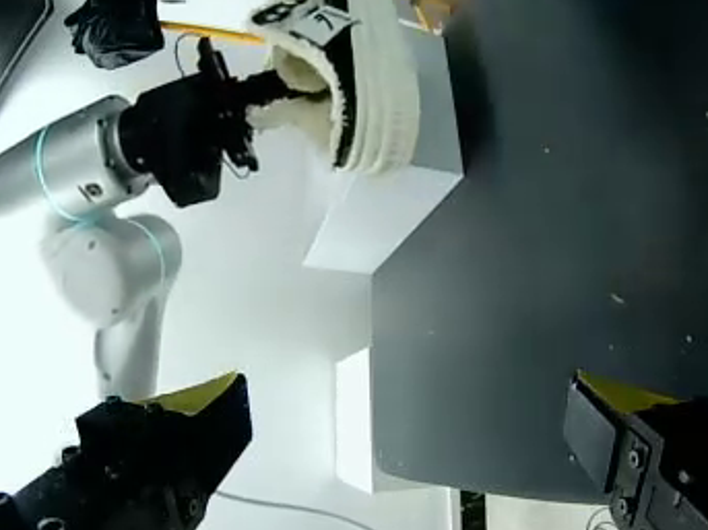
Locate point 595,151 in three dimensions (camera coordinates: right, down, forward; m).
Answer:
(0.197, -0.092, 0.311)

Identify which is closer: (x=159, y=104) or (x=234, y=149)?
(x=159, y=104)

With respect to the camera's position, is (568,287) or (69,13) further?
(69,13)

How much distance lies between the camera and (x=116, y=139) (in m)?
0.313

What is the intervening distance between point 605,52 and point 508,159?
167 mm

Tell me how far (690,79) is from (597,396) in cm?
26.1

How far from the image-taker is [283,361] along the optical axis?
1.620 metres

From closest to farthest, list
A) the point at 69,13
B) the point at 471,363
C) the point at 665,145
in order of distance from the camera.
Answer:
1. the point at 665,145
2. the point at 471,363
3. the point at 69,13

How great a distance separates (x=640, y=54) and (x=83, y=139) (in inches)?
17.88

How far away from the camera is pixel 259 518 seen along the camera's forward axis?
1.409m

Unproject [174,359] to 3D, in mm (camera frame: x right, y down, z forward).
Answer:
(-673, 358, 1508)

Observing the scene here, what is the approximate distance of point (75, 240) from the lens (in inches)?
13.77

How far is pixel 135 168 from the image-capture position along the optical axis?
33.1 centimetres

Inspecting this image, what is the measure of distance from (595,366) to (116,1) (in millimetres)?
1712

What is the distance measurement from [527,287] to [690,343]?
188mm

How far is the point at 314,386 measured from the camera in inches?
63.91

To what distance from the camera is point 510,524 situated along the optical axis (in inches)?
55.19

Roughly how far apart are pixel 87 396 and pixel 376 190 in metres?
1.452

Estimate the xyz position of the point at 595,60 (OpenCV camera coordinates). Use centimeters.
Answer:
(20.8, -17.8, 30.9)

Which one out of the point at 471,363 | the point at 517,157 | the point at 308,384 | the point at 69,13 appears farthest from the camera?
the point at 69,13

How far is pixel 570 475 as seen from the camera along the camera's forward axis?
296 mm

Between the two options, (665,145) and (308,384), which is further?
(308,384)

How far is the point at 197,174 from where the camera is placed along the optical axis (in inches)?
11.84
